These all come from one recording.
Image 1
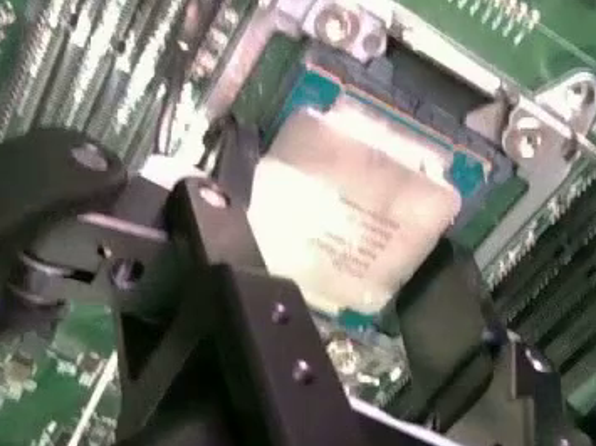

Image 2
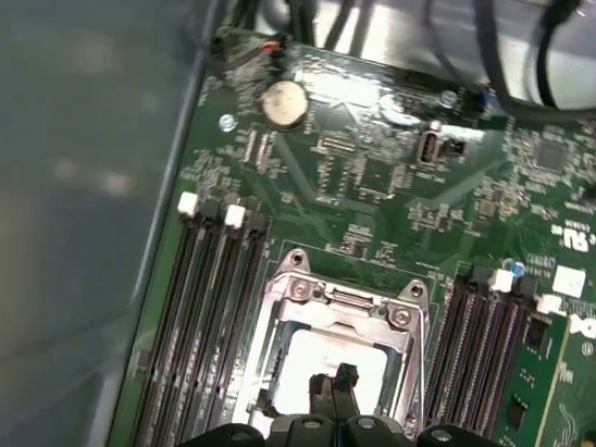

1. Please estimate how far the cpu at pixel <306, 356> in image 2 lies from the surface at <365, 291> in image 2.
3.8cm
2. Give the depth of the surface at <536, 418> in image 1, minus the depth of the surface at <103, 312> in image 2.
-6.8cm
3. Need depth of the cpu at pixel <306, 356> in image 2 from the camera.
19.0cm
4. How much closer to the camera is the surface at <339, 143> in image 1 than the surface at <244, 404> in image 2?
6.0cm
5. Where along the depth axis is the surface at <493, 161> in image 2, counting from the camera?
19.6cm
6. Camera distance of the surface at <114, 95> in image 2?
13.4cm
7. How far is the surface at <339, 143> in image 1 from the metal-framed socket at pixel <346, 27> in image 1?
2.3cm
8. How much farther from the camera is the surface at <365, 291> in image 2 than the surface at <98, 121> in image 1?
4.8cm
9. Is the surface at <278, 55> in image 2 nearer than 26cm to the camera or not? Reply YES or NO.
YES
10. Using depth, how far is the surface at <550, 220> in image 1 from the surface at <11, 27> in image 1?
12.1cm
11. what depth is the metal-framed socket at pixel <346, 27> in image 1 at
13.2cm
